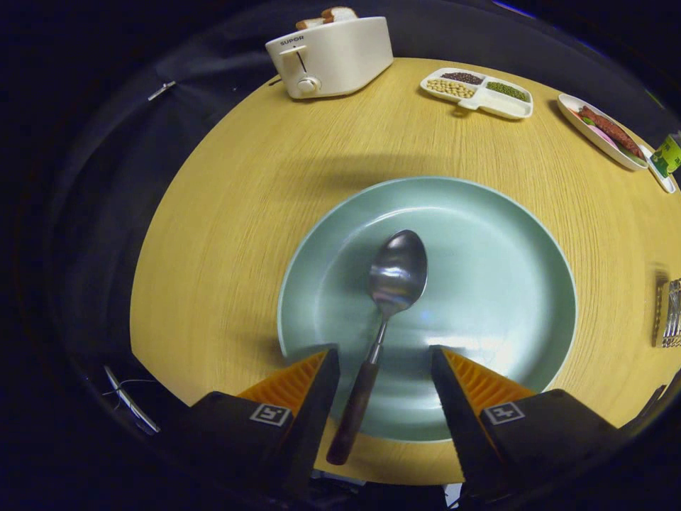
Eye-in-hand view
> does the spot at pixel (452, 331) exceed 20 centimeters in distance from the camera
No.
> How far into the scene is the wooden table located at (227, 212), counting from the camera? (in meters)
0.242 meters.
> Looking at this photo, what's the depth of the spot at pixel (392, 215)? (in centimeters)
17.0 centimeters.
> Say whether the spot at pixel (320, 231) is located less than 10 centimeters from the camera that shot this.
No.
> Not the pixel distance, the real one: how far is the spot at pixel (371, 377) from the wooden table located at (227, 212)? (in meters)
0.236 meters.
